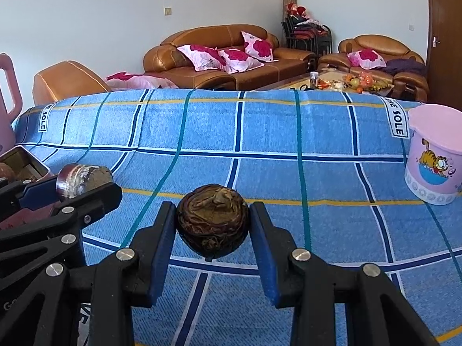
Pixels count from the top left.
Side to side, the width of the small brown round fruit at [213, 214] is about 3.5 centimetres.
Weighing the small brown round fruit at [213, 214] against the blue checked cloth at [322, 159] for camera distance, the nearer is the small brown round fruit.
